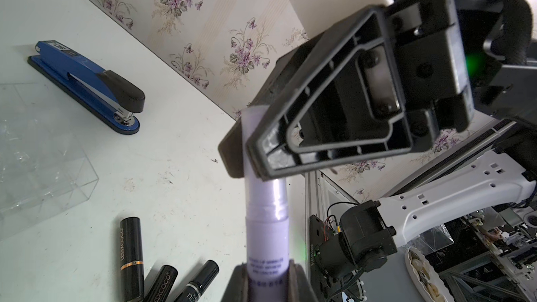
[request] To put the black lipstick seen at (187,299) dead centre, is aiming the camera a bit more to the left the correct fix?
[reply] Yes.
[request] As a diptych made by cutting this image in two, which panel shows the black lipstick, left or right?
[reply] Left.
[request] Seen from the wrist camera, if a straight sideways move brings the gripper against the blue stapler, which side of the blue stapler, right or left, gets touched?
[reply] Right.
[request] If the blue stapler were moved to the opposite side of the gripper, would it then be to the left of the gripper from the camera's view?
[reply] No.
